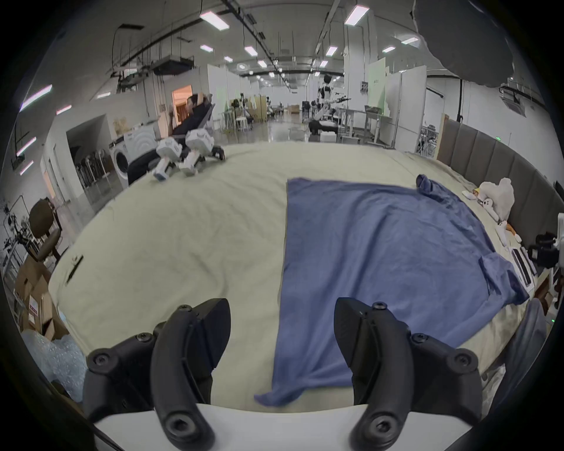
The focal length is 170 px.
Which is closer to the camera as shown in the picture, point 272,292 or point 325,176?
point 272,292

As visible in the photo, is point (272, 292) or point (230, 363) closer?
point (230, 363)

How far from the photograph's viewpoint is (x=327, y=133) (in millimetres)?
2956

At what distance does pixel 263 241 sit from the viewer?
11.93 inches

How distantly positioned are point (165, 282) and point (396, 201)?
580 mm

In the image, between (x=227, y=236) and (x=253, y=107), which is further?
(x=253, y=107)

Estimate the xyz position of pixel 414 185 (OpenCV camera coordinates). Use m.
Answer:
(0.508, -0.157, 0.496)

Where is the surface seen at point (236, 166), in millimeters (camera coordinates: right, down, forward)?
(-191, -244, 640)

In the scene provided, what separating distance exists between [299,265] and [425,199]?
491 millimetres

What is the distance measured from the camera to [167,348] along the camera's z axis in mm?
45

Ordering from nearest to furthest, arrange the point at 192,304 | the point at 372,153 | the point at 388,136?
the point at 192,304 < the point at 372,153 < the point at 388,136

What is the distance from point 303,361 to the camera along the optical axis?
15.0cm

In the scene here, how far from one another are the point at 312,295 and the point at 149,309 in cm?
26.0

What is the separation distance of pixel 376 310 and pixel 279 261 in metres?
0.200

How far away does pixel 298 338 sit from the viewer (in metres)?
0.174

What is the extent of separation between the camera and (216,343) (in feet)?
0.257

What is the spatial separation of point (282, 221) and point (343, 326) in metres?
0.272

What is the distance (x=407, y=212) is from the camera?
364 mm

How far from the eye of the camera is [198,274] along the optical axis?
0.813 feet

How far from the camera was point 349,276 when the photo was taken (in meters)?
0.239

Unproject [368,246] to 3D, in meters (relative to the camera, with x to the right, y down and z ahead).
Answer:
(0.161, 0.038, 0.285)

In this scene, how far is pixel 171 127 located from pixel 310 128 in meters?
3.071

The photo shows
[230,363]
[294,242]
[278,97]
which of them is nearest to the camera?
[230,363]
